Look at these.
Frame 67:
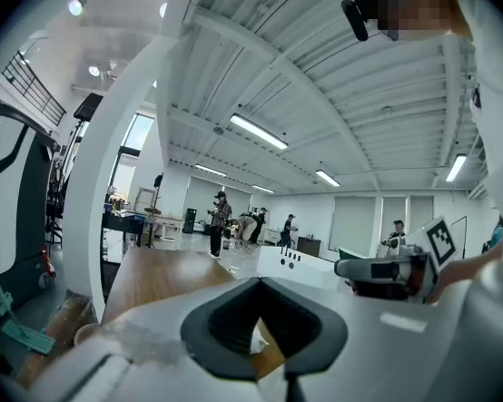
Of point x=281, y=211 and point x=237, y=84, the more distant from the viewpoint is point x=281, y=211.
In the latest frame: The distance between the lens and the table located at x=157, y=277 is 0.53 metres.
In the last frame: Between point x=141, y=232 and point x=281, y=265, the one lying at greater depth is point x=281, y=265.
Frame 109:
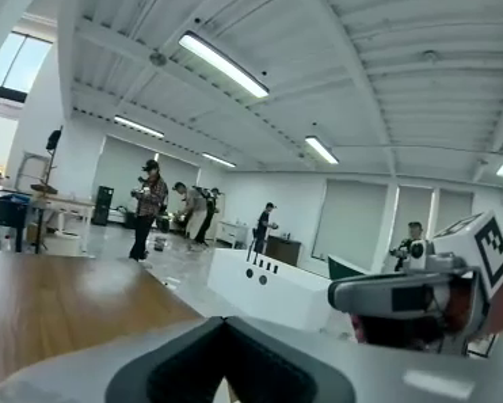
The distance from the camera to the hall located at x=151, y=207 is 2.73 metres.
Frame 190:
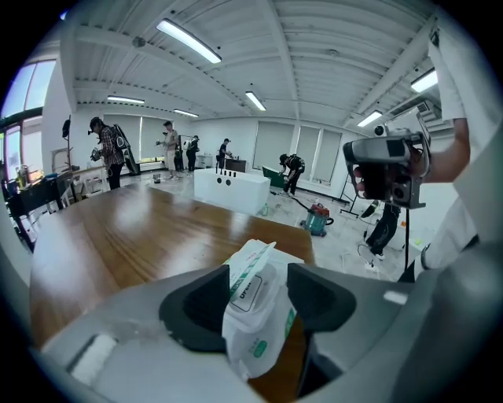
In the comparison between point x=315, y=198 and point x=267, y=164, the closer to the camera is point x=315, y=198.
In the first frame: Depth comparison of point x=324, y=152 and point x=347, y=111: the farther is point x=324, y=152.
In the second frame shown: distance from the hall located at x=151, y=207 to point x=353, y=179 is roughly 4.32 metres
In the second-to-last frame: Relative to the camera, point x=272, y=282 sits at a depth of 2.10 metres.
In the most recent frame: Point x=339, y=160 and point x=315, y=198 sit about 1.72 metres from each other.
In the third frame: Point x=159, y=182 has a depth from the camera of 3.01 metres.
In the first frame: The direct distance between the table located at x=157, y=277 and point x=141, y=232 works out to 0.93 metres.
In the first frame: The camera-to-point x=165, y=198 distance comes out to 4.77 metres.
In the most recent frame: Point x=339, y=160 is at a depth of 3.68 metres.
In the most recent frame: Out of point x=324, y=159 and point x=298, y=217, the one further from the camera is point x=324, y=159.
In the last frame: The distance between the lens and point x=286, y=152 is 4.37 metres.
